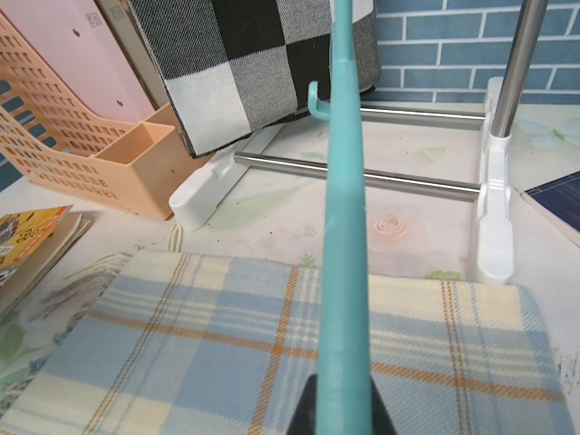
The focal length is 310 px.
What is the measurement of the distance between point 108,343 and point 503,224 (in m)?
0.40

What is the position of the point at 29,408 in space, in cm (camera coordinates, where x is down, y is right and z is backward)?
(15.2, -21.9, -29.8)

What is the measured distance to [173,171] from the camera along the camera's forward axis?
442mm

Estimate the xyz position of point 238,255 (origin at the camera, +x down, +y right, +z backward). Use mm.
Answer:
(43, -59, -382)

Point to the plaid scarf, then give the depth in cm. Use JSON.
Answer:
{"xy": [198, 353], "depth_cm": 29.3}

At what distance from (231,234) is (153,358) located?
15.8 cm

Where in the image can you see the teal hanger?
[343,212]

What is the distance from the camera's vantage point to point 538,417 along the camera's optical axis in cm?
19.5

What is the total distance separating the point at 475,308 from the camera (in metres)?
0.25

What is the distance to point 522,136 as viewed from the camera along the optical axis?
42.2 centimetres

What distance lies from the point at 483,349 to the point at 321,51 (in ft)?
1.25

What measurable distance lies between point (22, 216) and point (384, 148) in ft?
1.81

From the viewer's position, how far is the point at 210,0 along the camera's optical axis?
33.8 centimetres

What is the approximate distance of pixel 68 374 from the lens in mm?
310

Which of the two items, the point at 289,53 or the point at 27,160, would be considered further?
the point at 27,160

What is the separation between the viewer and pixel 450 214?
353mm

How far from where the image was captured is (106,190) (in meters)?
0.47

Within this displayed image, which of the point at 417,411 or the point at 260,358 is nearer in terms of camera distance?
the point at 417,411

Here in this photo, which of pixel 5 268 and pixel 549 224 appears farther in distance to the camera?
pixel 5 268
